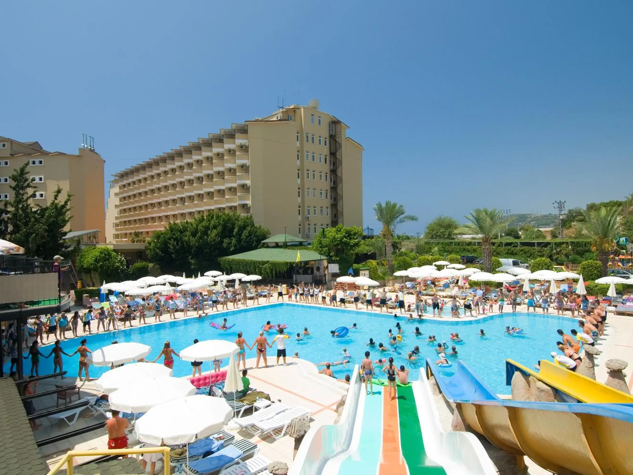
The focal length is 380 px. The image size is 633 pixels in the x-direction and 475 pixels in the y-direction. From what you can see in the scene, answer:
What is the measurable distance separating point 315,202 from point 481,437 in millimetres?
43342

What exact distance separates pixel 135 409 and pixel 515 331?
17.5 m

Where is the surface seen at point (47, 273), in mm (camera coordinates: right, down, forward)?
(-6773, 894, 9648)

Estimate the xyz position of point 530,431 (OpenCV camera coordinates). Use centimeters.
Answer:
(291, 262, 508)

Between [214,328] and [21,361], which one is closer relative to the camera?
[21,361]

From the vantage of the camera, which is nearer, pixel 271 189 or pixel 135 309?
pixel 135 309

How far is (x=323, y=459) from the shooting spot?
714 centimetres

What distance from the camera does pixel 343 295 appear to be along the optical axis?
27.2 metres

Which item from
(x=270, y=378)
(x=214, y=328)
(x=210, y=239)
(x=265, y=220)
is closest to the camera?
(x=270, y=378)

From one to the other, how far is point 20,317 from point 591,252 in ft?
138

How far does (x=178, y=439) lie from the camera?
19.9 feet

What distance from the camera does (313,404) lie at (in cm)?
1063

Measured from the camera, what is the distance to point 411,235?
6378cm

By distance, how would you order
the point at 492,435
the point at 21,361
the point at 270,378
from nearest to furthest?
the point at 492,435
the point at 21,361
the point at 270,378

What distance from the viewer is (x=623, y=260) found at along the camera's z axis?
36.3m

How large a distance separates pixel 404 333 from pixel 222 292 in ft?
43.2

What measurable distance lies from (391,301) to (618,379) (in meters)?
16.6

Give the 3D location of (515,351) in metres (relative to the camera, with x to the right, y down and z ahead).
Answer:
(8.56, 4.88, 16.08)

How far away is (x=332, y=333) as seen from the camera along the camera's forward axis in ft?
62.3

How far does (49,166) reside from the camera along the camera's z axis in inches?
1751

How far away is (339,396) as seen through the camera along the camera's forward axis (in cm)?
1115

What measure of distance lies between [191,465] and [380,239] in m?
37.0

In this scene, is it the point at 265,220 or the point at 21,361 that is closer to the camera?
the point at 21,361
